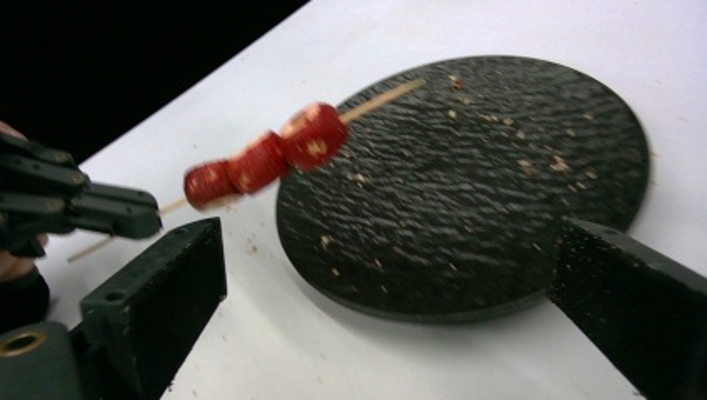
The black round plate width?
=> 20 centimeters
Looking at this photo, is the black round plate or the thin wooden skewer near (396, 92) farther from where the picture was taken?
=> the thin wooden skewer
